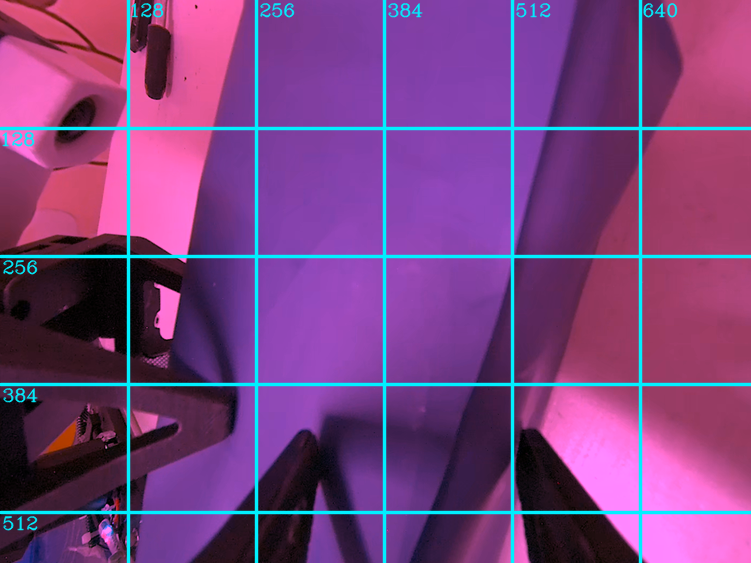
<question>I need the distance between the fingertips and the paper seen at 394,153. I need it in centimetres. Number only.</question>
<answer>7.1</answer>
